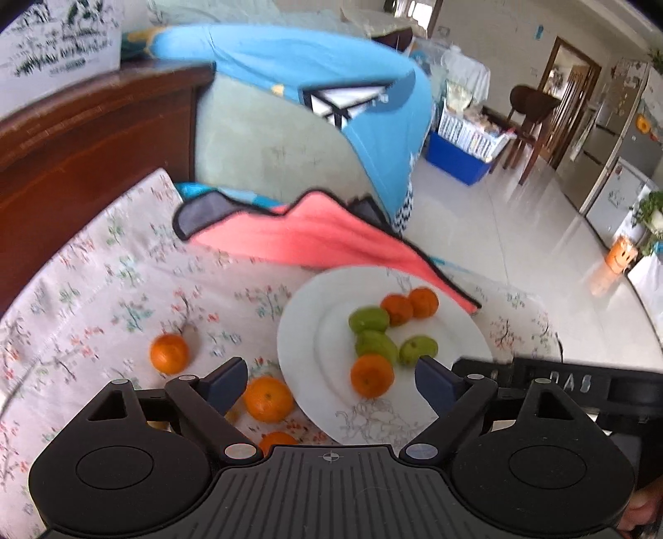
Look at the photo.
[request] distance from camera to the floral cloth at pixel column 104, row 290? No need to be exact. Tell me briefly.
[reply] Approximately 24 cm.
[request] Of the two, the surface at column 346, row 162 and the surface at column 243, row 268, which is closest to the camera? Tell me briefly.
[reply] Looks like the surface at column 243, row 268.
[request] Report the point-to-point distance between the surface at column 511, row 233 and the floral cloth at pixel column 104, row 290. No need to be exact. Tell me briefly.
[reply] I'd say 157 cm.
